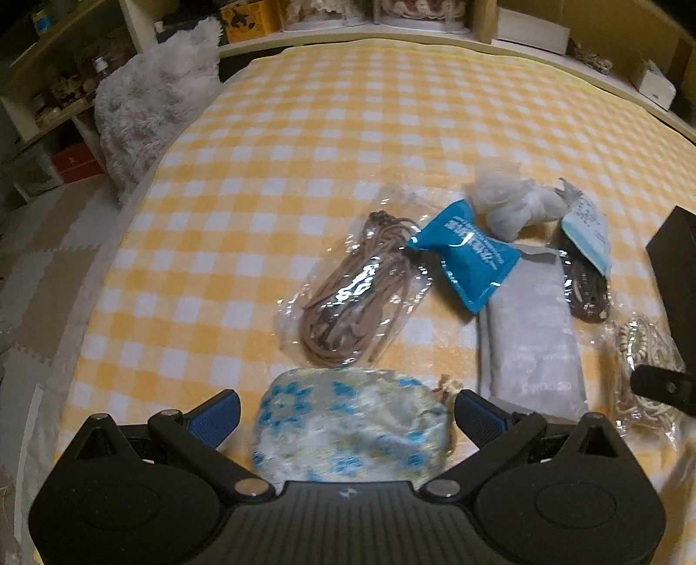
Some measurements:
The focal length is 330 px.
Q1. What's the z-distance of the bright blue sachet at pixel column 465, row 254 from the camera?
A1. 19.9 cm.

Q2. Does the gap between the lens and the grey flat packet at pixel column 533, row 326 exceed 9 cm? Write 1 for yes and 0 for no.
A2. 1

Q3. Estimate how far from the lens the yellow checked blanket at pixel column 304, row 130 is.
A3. 28.9 cm.

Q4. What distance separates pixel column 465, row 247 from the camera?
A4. 20.0 cm.

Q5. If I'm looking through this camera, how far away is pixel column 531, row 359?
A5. 17.2 cm.

